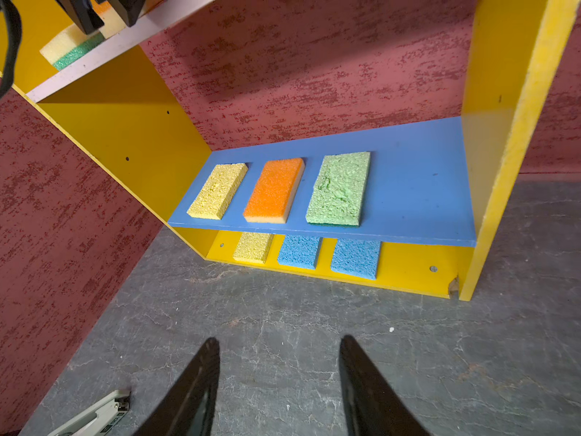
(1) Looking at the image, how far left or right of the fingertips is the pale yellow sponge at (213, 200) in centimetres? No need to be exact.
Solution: left by 12
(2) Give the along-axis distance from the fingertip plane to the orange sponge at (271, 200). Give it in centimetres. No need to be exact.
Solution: 28
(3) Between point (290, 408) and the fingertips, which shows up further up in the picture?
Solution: the fingertips
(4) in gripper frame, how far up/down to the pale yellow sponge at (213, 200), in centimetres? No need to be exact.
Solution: down by 9
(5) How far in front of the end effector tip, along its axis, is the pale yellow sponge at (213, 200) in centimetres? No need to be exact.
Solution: 34
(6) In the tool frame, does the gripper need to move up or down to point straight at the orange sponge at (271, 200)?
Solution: down
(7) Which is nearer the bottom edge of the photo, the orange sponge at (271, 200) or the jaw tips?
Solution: the jaw tips
